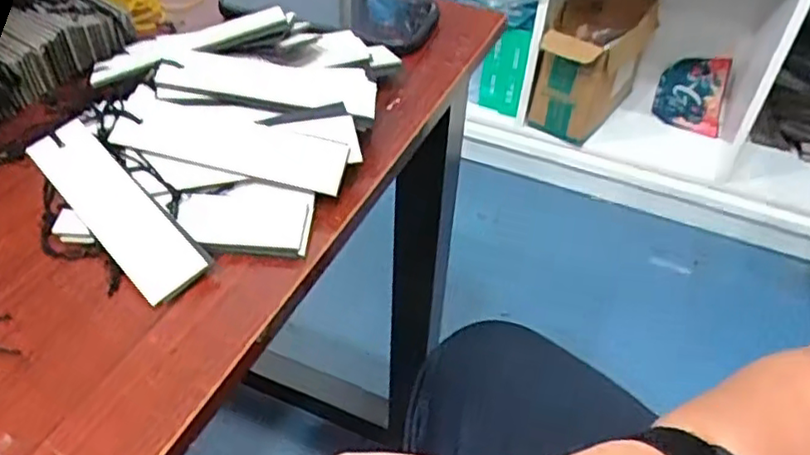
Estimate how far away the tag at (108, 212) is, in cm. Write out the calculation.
Edge pixels: (56, 130), (185, 287)
Actual size ~ 10.6 cm
Size in the image = sqrt((185 - 56)**2 + (287 - 130)**2) = 203 px
Focal length ~ 650 px
Depth = focal length * actual size / size in the image = 650 * 10.6 / 203 = 33.9 cm
